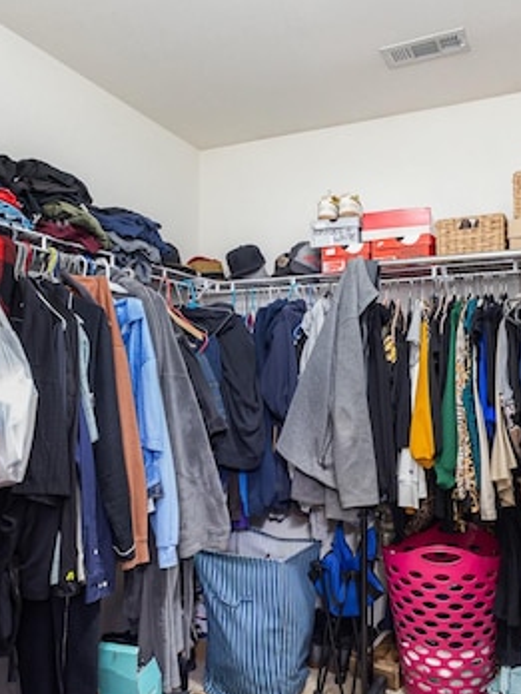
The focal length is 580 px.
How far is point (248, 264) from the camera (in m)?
3.041
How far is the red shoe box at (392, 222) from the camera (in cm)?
258.2
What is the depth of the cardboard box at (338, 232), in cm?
267.5
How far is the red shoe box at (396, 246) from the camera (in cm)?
255.9
